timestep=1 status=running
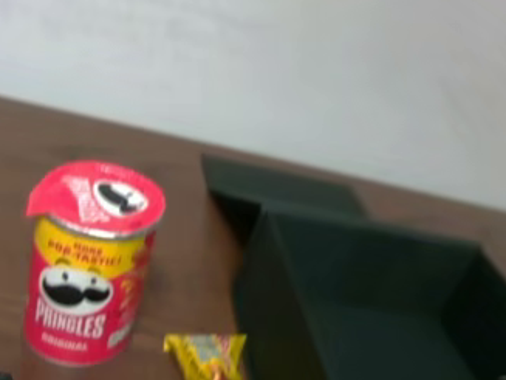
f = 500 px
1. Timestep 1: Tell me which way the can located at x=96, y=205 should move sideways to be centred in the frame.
right
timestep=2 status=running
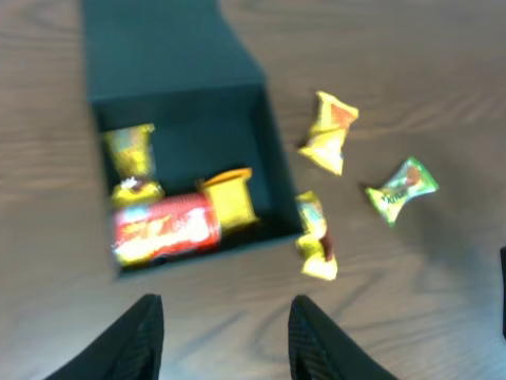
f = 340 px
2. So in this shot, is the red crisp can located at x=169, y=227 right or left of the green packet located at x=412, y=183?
left
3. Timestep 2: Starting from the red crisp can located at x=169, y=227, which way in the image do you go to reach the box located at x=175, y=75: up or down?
up
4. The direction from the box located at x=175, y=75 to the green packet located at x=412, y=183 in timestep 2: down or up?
down
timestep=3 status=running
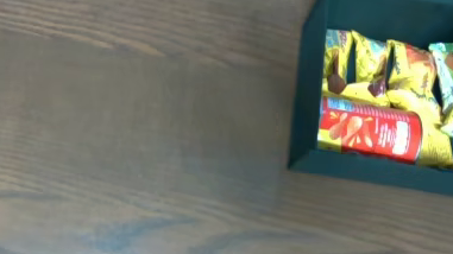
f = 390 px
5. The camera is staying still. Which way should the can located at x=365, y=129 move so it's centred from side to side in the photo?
left
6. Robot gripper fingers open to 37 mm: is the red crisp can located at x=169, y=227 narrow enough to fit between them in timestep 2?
no
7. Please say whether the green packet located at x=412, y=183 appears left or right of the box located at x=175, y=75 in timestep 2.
right
